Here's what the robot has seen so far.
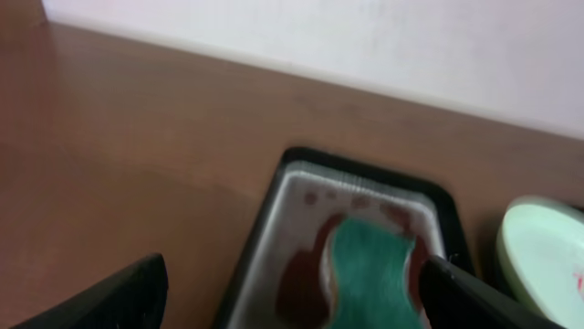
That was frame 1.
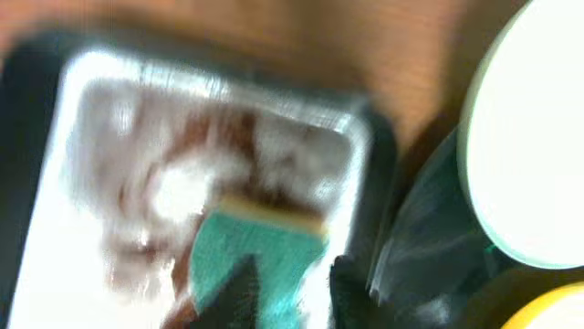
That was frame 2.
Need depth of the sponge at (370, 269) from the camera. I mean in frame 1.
About 25.7 cm
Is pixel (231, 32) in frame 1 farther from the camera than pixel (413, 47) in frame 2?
Yes
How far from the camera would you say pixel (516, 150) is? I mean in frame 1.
About 51.1 cm
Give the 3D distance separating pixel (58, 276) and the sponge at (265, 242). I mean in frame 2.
About 11.3 cm
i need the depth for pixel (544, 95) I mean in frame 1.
About 55.3 cm
